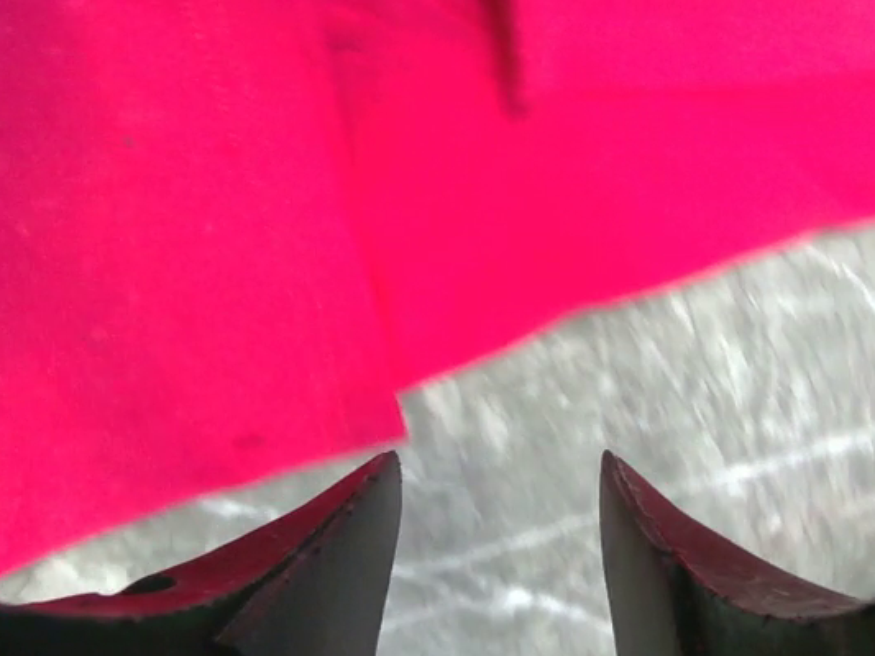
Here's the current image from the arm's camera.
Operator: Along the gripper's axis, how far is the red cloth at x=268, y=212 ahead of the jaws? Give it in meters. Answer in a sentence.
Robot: In the pointing direction, the distance still to close between the jaws and the red cloth at x=268, y=212 is 0.066 meters.
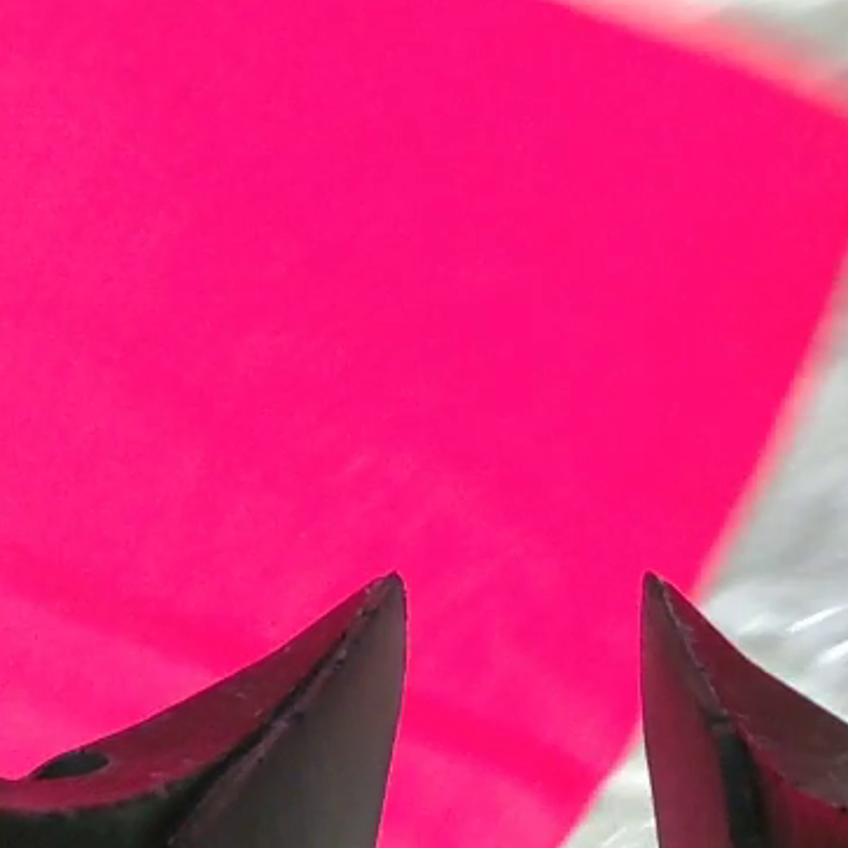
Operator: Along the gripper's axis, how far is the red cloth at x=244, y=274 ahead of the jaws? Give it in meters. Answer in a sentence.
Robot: In the pointing direction, the distance still to close between the jaws and the red cloth at x=244, y=274 is 0.123 meters.
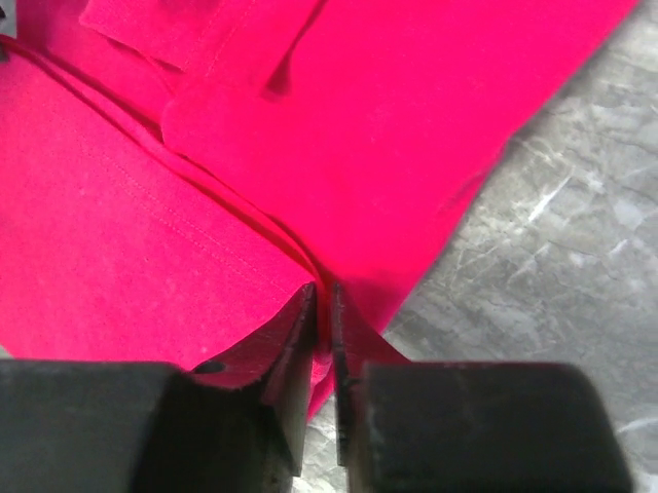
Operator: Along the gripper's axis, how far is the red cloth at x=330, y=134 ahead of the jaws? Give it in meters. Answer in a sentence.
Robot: In the pointing direction, the distance still to close between the jaws and the red cloth at x=330, y=134 is 0.036 meters.
